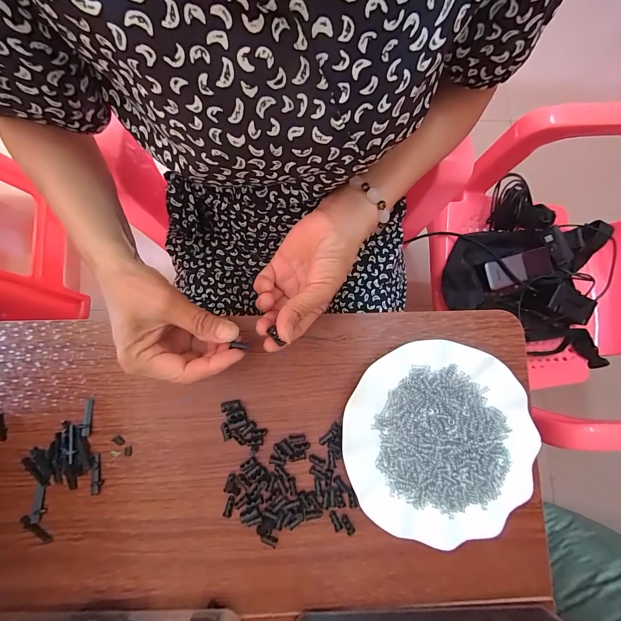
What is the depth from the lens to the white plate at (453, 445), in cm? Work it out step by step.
Opposite edges: (441, 339), (441, 550)
Actual size parallel to the image plane ~ 20.9 cm
Size in pixels = 550 - 339 = 211 px
Focal length ~ 300 px
Distance = focal length * actual size / size in pixels = 300 * 20.9 / 211 = 29.7 cm
